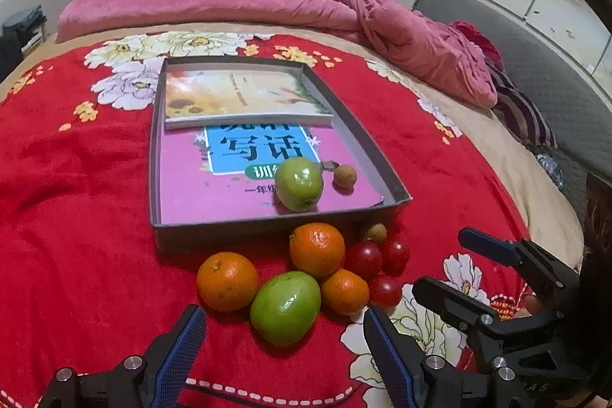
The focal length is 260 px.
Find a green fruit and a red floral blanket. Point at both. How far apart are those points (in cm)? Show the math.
Green fruit: at (286, 306), depth: about 16.1 cm
Red floral blanket: at (101, 297), depth: about 14.7 cm
Gap across the image: about 12.8 cm
Depth gap = 16.1 - 14.7 = 1.4 cm
Total distance = sqrt(gap across the image^2 + depth gap^2) = sqrt(12.8^2 + 1.4^2) = 12.9 cm
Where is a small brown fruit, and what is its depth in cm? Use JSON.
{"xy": [346, 175], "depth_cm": 24.5}
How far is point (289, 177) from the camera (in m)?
0.202
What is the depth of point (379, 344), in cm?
9.5
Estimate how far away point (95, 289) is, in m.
0.147
